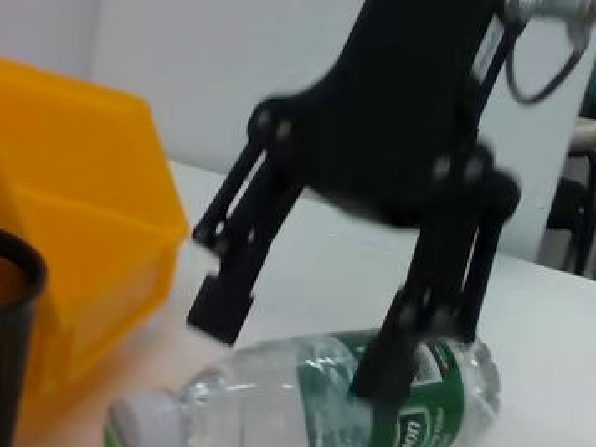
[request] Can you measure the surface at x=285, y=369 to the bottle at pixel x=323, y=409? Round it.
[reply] It's about 2 centimeters.
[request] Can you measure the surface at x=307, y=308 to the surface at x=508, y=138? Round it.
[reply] It's about 27 centimeters.
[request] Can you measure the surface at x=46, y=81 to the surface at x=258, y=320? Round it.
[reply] It's about 18 centimeters.
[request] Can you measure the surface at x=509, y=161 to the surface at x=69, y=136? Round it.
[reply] It's about 41 centimeters.
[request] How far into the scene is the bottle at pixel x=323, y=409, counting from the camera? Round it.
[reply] The bottle at pixel x=323, y=409 sits about 40 centimeters away.
